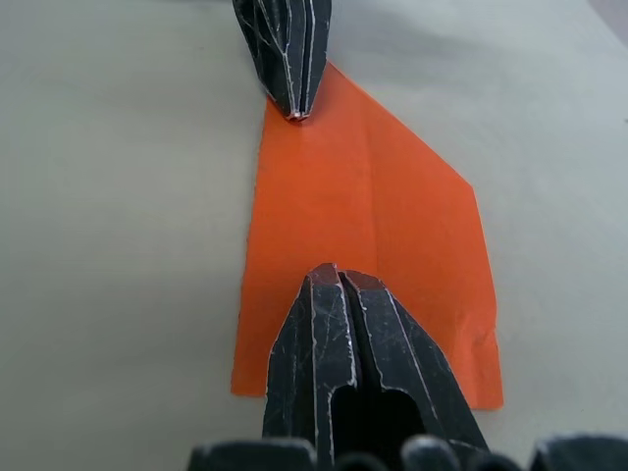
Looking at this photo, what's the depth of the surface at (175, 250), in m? 0.099 m
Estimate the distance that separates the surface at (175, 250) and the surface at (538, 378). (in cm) 10.8 cm
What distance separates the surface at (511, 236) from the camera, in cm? 13.2 cm
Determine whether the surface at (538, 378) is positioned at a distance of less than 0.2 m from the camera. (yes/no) yes
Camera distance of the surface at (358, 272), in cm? 10.0 cm
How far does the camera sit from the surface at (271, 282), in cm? 10.0 cm
